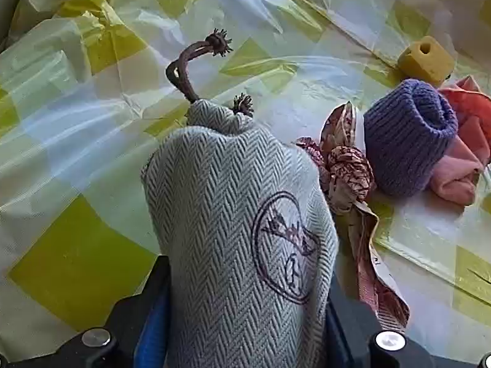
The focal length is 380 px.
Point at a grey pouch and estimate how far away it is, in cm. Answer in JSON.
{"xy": [241, 273], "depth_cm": 9.1}
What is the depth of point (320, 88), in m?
0.32
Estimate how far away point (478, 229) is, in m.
0.26
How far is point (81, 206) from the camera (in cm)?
17.8
